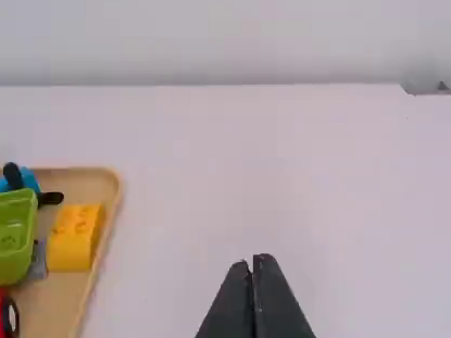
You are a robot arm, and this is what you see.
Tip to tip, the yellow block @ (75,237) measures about 5.2 cm.
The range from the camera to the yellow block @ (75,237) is 31.5 cm.
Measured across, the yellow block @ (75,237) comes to 3.6 cm.
